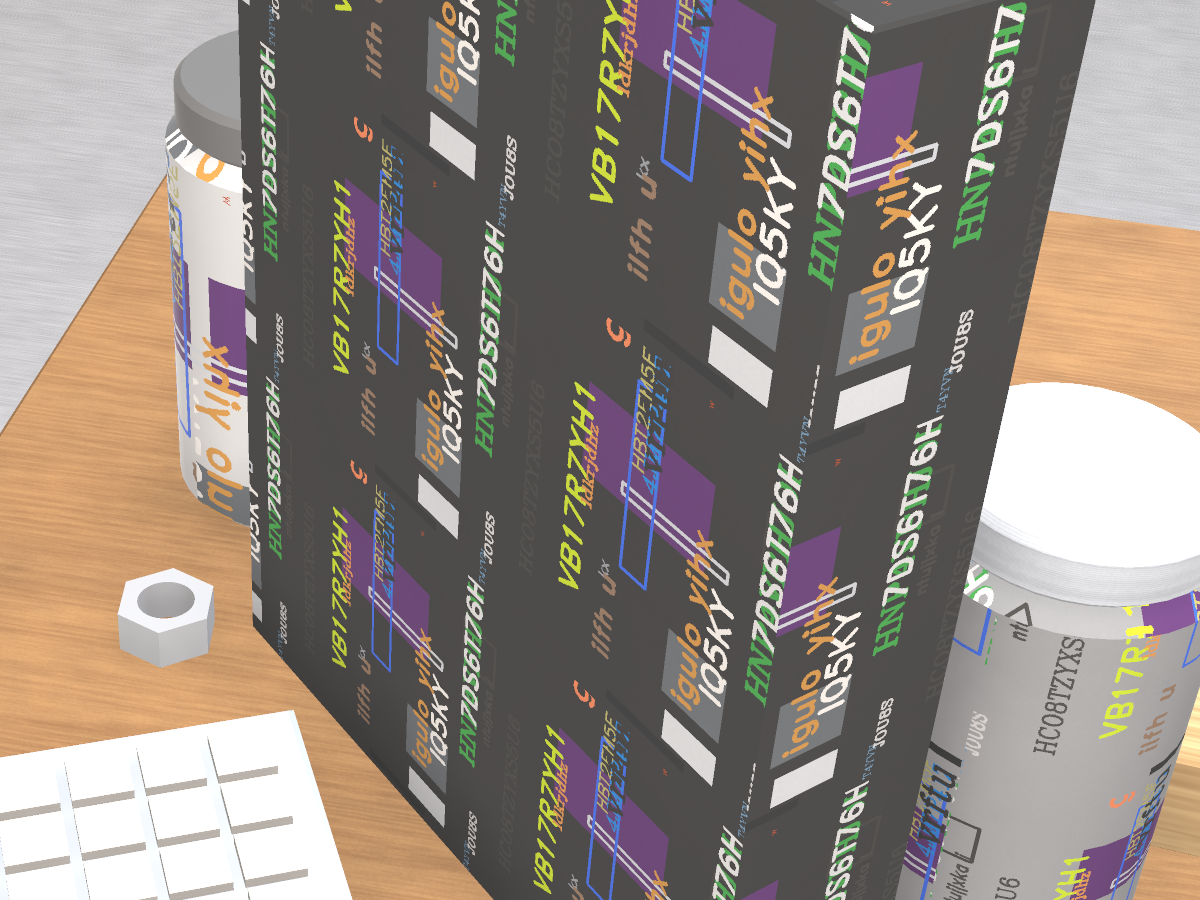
> Is it more than 30 cm from the camera to the jar @ (1065,656)? (yes/no)
Yes.
> I'm trying to tell which is farther from the camera, the nut @ (159,631) or the spot at pixel (654,119).
The nut @ (159,631) is more distant.
> I'm checking: the spot at pixel (272,863) further than 28 cm from the camera? (yes/no)
Yes.
> Camera-to-spot at pixel (203,848) range (cm)?
The camera is 55.8 cm from the spot at pixel (203,848).
> How far away from the viewer does the spot at pixel (568,854) sit (cm)?
Roughly 53.0 cm.
> Tell me whether the spot at pixel (605,207) is closer to the camera than the spot at pixel (406,624). (yes/no)
Yes.
> What's the camera depth reading for the spot at pixel (1118,643) (cm)?
Roughly 48.3 cm.
